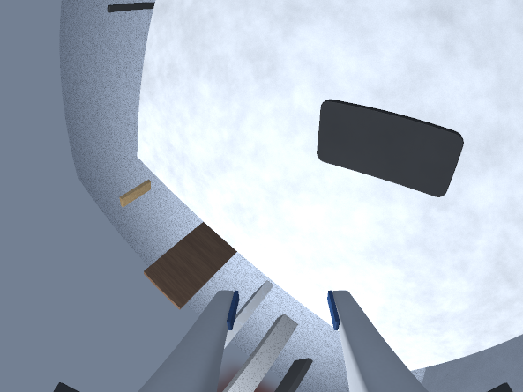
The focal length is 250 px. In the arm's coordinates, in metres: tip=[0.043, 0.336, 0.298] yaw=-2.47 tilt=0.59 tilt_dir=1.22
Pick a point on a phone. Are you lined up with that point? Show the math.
Phone: pixel (388, 146)
Spot straight below the gripper: (382, 137)
Gap right in the image ≈ 0.008 m
Gap up in the image ≈ -0.009 m
Image right, in the arm's axes = (cos(yaw), sin(yaw)) = (cos(-2.47), sin(-2.47)) = (-0.783, -0.622)
Image up, in the arm's axes = (-sin(yaw), cos(yaw)) = (0.622, -0.783)
Move = gap right × image right + gap up × image up = 0.008 × (-0.783, -0.622) + (-0.009) × (0.622, -0.783) = (-0.012, 0.002) m
Goal = tip + move = (0.043, 0.336) + (-0.012, 0.002) = (0.031, 0.338) m
Distance to move = √((-0.012)² + 0.002²) = 0.012 m
Lined up (within 0.02 m)? 0.012 < 0.02, so yes
